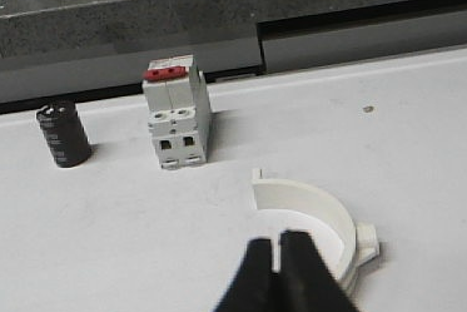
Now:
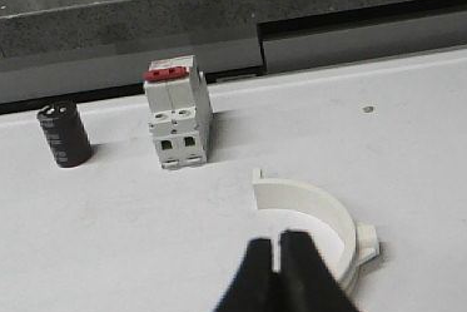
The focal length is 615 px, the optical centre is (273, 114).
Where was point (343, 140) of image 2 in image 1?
[343, 140]
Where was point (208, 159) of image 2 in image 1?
[207, 159]
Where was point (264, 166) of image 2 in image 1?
[264, 165]
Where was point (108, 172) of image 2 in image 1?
[107, 172]
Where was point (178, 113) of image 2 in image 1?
[177, 113]
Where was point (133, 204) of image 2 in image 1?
[132, 205]
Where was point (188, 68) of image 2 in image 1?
[187, 67]
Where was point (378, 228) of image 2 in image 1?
[378, 228]
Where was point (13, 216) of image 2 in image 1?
[11, 216]
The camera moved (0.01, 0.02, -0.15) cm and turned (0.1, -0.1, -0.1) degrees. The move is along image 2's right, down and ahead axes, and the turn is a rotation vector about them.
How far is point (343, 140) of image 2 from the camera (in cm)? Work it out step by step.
Match in image 1: (343, 140)
Lens distortion: small
Corrected for the turn = (343, 140) rotated by (-0.1, 0.1, 0.1) degrees = (344, 141)
Shift in x = 344 - 343 = 1 px, too small to triangulate
Estimated depth ≈ 46.6 cm
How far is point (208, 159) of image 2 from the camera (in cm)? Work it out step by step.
Match in image 1: (207, 159)
Lens distortion: small
Corrected for the turn = (207, 159) rotated by (-0.1, 0.1, 0.1) degrees = (208, 160)
Shift in y = 160 - 159 = 1 px, too small to triangulate
Estimated depth ≈ 47.3 cm
